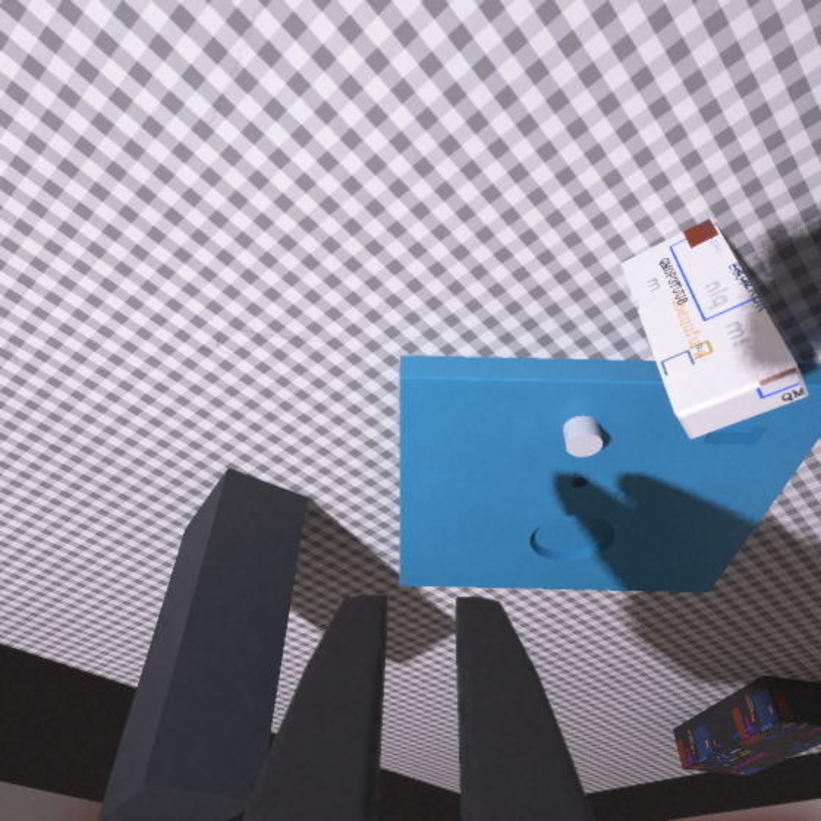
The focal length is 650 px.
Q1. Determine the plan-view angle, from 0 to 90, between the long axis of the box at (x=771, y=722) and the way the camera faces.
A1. 13 degrees

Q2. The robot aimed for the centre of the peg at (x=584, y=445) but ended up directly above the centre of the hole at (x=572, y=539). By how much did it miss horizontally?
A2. 2.6 inches

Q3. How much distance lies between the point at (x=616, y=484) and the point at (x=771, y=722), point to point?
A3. 9.4 inches

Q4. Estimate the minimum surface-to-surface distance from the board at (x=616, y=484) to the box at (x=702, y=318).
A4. 1.1 inches

